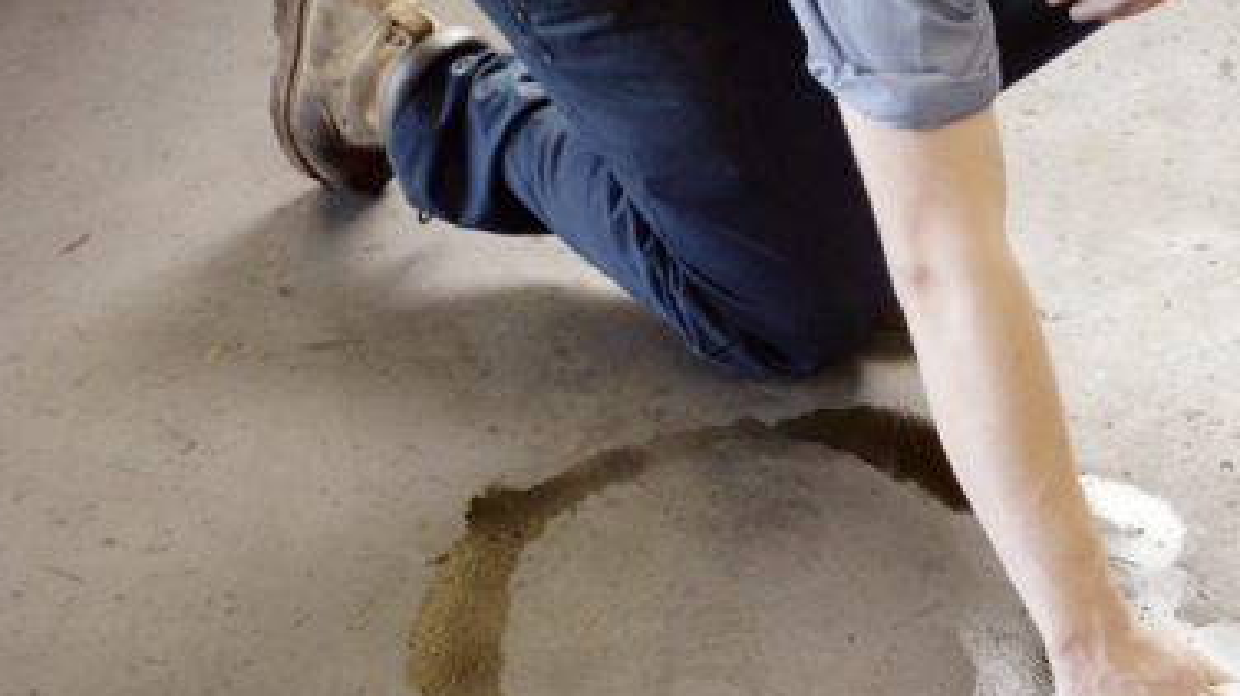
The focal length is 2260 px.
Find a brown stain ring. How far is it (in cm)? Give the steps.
Position in the image: (526, 519)
Edges: (420, 691), (908, 413)
Size in pixels = sqrt((908 - 420)**2 + (691 - 413)**2) = 562 px
True size ~ 40.4 cm
Depth = focal length * true size / size in pixels = 2260 * 40.4 / 562 = 162.5 cm
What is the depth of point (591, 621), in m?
1.602
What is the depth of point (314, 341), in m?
1.832
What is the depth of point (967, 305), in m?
1.339
